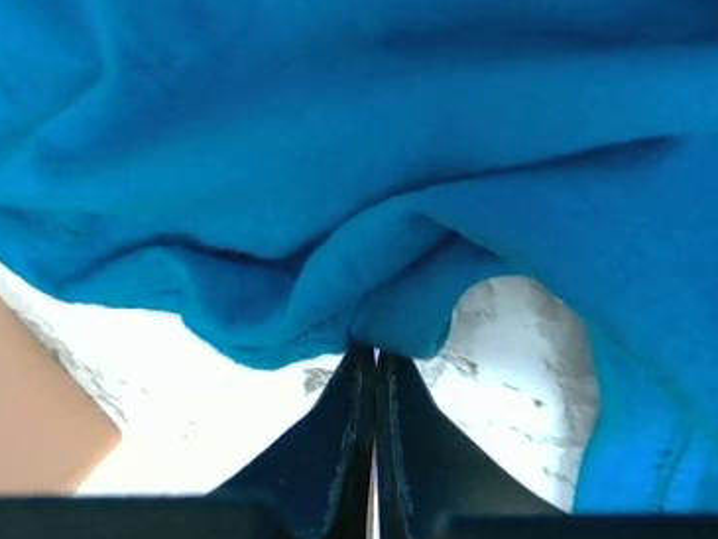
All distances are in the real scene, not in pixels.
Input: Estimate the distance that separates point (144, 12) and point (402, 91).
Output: My estimate is 0.049 meters.
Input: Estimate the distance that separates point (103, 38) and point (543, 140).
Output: My estimate is 0.079 meters.
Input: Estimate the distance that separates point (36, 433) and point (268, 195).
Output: My estimate is 0.124 meters.
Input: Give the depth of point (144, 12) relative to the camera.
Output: Somewhere near 0.133 meters.
